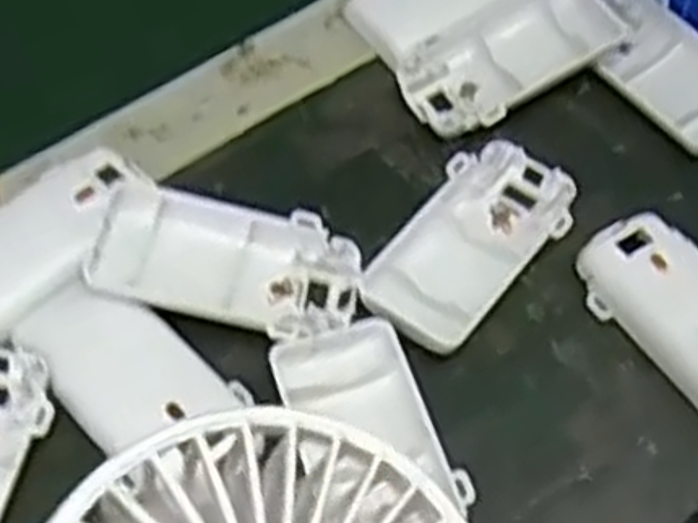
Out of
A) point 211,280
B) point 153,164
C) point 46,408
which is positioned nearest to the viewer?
point 46,408

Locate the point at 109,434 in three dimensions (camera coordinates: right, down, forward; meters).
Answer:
(-0.081, 0.058, 0.406)

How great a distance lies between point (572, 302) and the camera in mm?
448

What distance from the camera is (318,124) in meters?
0.490

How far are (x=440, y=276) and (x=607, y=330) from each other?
2.62 inches

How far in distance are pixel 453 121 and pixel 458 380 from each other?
12.2cm

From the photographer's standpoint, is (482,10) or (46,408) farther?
(482,10)

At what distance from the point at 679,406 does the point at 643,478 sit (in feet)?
0.108

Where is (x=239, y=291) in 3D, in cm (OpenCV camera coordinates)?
(-4.0, 1.1, 43.9)

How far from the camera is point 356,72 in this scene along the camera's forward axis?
1.680ft

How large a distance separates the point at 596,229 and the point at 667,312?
0.051 meters

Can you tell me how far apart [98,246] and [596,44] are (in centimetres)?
22.6

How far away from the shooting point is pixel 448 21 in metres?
0.520

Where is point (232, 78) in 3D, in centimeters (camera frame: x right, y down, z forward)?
(-4.9, -7.8, 50.7)

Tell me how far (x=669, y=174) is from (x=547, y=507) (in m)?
0.164

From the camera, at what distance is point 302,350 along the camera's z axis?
0.418 meters

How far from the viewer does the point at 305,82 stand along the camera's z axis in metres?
0.509

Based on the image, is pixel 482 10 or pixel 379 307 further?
pixel 482 10

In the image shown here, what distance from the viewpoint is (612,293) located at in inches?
17.33

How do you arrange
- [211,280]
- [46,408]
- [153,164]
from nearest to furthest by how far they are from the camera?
1. [46,408]
2. [211,280]
3. [153,164]

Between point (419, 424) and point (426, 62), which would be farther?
point (426, 62)

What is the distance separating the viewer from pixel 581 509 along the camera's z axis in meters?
0.398

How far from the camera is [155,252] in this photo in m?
0.434
